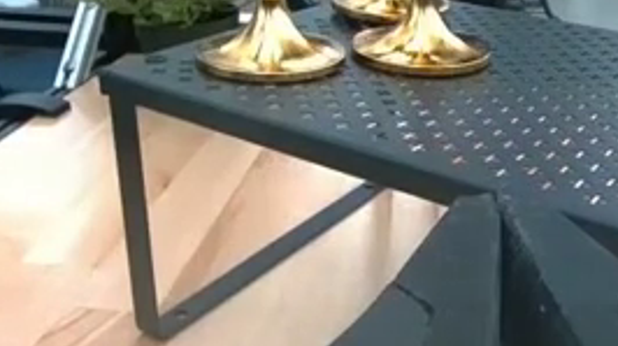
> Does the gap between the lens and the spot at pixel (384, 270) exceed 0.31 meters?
Yes.
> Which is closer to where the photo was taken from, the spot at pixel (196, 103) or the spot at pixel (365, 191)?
spot at pixel (196, 103)
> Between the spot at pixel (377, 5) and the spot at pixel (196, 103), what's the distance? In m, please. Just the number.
0.139
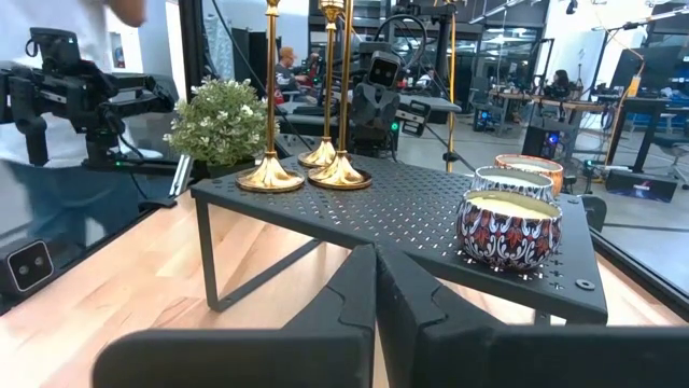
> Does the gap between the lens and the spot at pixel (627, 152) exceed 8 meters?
No.
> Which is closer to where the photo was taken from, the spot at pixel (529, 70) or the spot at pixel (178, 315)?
spot at pixel (178, 315)
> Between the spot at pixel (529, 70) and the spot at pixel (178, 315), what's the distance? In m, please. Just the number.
5.137
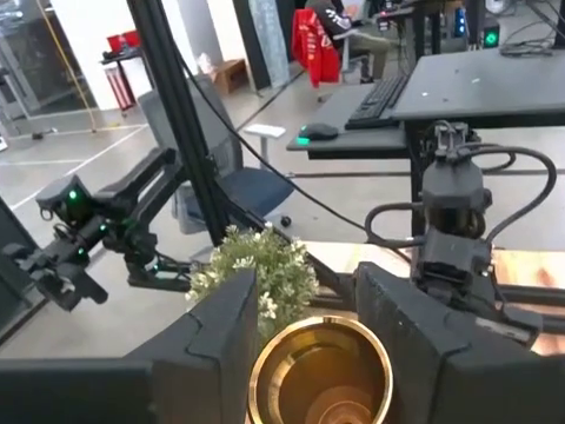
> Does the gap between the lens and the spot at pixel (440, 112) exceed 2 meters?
No.
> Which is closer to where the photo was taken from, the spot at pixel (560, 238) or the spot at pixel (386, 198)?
spot at pixel (560, 238)
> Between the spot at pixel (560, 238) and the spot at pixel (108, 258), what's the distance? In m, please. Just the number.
2.659
